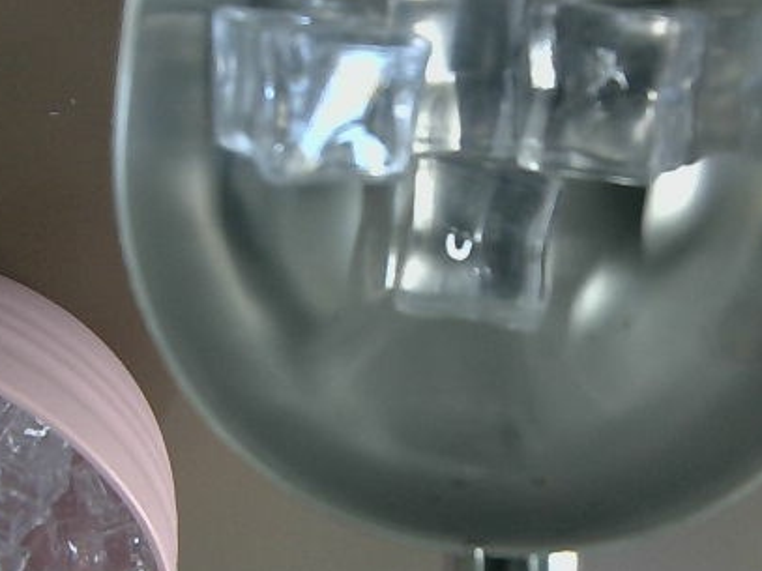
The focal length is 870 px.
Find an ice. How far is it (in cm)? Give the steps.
Location: (315, 94)
Endpoints: (214, 88), (412, 113)
Span in the image = √((412 - 214)² + (113 - 88)²) = 200 px
True span ≈ 2.4 cm
Distance from the camera = focal length · true span / span in the image = 870 · 2.4 / 200 = 10.4 cm
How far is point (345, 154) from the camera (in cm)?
10.1
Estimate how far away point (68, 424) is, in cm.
23.9
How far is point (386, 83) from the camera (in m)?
0.100
